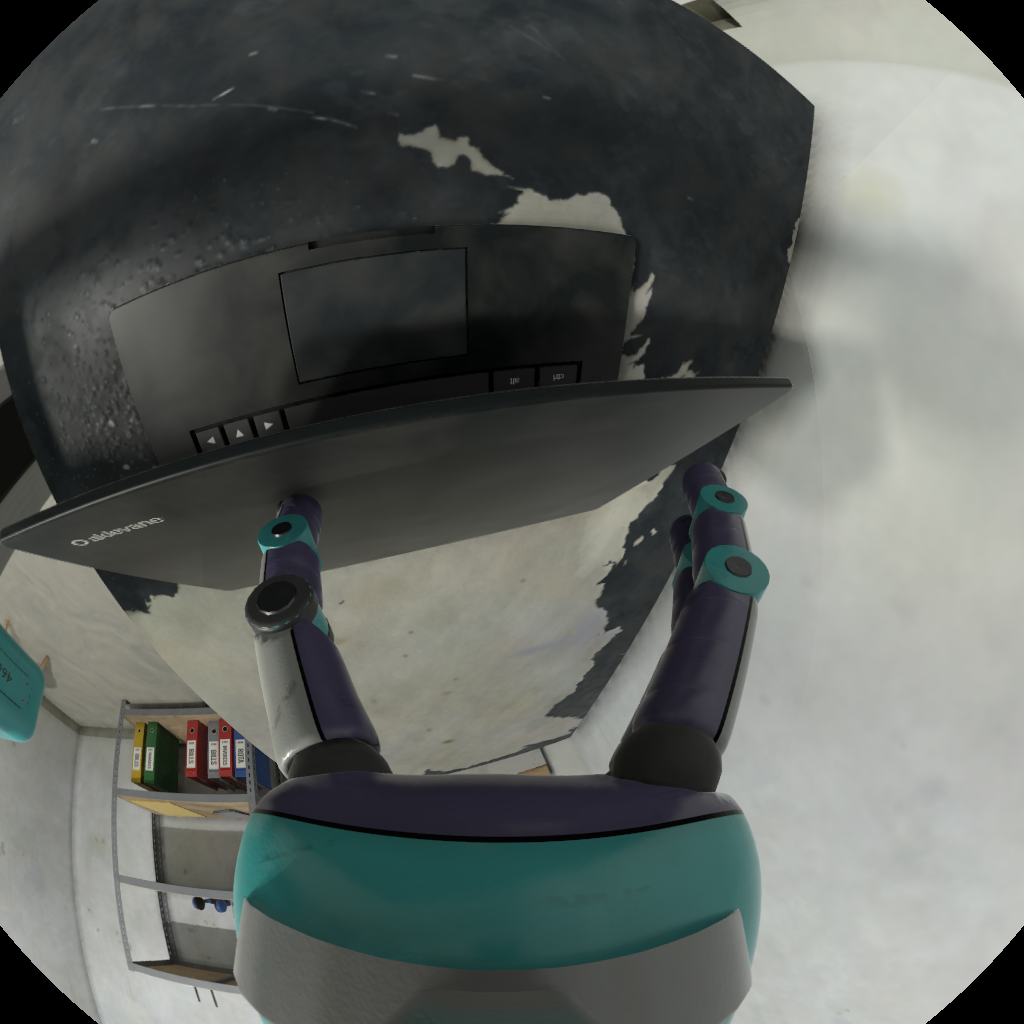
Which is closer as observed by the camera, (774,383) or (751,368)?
(774,383)

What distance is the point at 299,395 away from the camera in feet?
0.667

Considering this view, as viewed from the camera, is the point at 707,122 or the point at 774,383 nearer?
the point at 774,383

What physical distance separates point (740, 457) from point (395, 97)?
46.2 centimetres

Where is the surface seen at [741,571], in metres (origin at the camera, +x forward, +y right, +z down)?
(0.068, 0.045, 0.012)

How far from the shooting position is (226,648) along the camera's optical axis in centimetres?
32.1

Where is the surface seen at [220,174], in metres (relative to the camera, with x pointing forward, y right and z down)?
(0.113, -0.154, -0.179)

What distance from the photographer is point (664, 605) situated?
573mm

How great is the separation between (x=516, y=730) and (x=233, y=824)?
6.452 feet

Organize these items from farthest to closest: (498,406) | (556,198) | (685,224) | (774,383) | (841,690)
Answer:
(841,690) → (685,224) → (556,198) → (774,383) → (498,406)

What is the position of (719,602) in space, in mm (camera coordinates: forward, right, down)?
(62, 37, 16)

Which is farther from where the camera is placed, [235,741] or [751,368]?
[235,741]

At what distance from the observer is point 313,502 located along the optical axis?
113mm

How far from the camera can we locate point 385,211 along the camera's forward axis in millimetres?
166

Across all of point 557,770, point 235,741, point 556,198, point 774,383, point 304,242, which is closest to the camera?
point 774,383

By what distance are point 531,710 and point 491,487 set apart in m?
0.626

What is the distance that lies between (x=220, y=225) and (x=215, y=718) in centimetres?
220.9

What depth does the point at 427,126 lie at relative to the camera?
0.139m

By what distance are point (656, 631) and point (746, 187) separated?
0.604m

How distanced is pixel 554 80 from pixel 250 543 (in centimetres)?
30.7

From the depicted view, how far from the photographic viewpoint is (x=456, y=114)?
138 mm

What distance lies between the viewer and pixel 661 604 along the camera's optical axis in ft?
1.901

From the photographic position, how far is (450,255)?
18.5 centimetres
